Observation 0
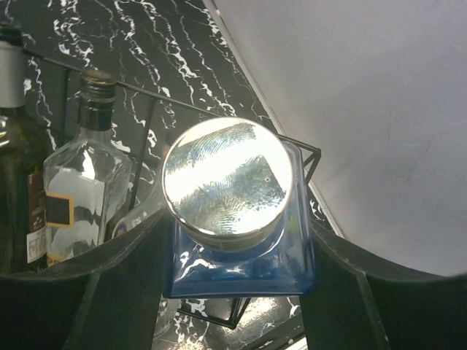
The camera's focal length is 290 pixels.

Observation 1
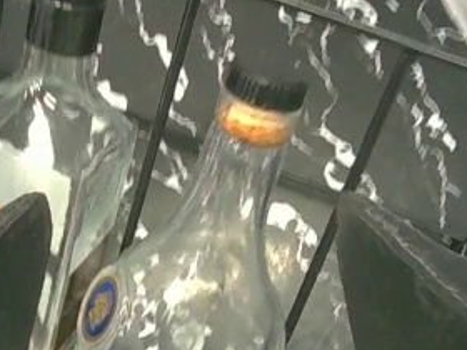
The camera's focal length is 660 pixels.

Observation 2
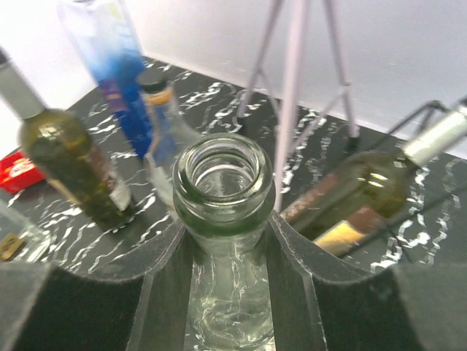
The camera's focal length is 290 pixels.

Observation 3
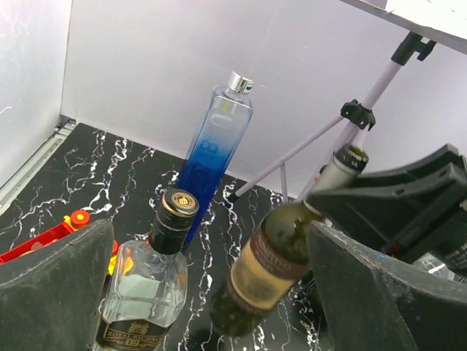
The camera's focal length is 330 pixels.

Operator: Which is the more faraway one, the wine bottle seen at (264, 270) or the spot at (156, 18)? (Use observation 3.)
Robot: the spot at (156, 18)
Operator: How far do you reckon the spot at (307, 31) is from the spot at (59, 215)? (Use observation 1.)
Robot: 10.6 inches
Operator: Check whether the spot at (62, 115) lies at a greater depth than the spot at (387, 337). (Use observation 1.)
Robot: Yes
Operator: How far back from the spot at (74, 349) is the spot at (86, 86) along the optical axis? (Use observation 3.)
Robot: The spot at (86, 86) is 24.8 inches farther back.
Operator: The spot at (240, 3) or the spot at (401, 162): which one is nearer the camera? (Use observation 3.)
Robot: Closer: the spot at (240, 3)
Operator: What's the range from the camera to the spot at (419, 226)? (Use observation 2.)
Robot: I'd say 16.7 inches.
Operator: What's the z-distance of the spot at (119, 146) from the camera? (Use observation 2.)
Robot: It's about 22.6 inches away.
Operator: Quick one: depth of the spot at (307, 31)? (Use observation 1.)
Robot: About 18.6 inches.
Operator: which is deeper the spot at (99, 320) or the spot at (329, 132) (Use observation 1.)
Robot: That's the spot at (329, 132).
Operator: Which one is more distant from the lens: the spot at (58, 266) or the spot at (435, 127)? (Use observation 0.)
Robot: The spot at (435, 127) is the more distant one.
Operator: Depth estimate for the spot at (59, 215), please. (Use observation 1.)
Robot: Roughly 10.6 inches.
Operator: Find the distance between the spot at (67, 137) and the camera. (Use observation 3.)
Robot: I'd estimate 27.5 inches.
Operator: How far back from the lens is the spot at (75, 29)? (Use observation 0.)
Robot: Its depth is about 20.2 inches.
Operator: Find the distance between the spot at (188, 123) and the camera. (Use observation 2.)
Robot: It's about 23.5 inches away.
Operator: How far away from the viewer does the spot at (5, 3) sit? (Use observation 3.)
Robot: The depth is 17.2 inches.
